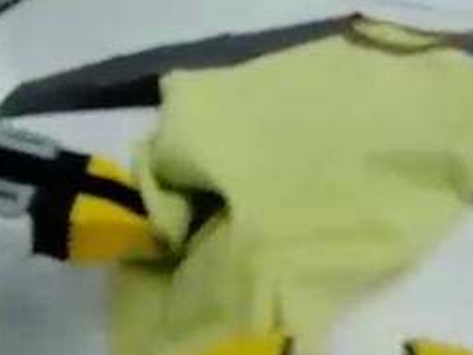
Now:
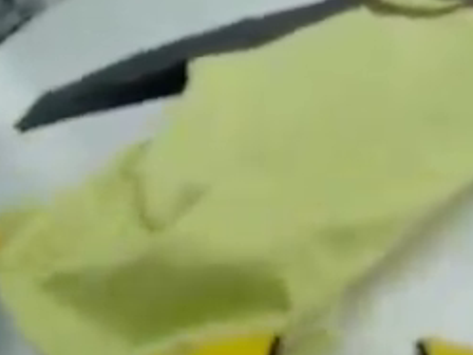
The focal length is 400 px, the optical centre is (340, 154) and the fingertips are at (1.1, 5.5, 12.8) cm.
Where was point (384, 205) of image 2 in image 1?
[354, 237]
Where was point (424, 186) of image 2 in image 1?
[391, 223]
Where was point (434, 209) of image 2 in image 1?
[399, 248]
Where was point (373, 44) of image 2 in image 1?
[346, 75]
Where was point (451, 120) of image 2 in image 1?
[410, 163]
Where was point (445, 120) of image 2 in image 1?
[405, 163]
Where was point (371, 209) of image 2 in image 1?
[341, 240]
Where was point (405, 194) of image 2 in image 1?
[374, 228]
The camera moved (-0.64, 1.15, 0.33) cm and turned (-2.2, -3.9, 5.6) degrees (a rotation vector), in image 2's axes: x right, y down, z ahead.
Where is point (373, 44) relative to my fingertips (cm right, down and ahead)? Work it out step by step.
In image 1: (346, 75)
Lens distortion: too large to triangulate
Depth by eye ≈ 30.6 cm
Right of the camera ≈ 2.6 cm
Down from the camera ≈ -8.7 cm
Offset = (right, down, depth) − fingertips = (2.6, -8.7, 30.6) − (1.1, 5.5, 12.8) = (1.5, -14.2, 17.8) cm
Between the fingers? no
